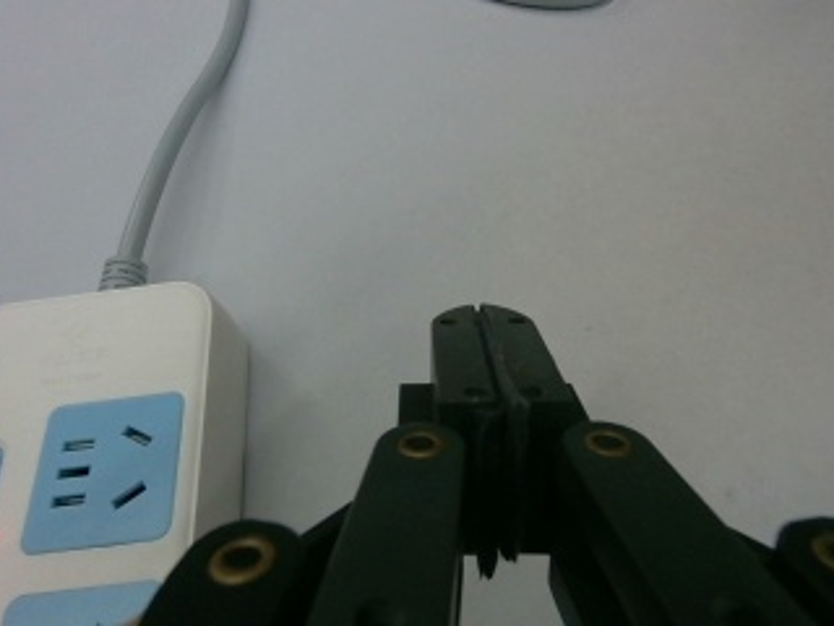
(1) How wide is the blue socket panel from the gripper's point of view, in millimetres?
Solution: ~34 millimeters
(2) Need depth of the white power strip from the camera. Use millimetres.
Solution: ~142 millimeters
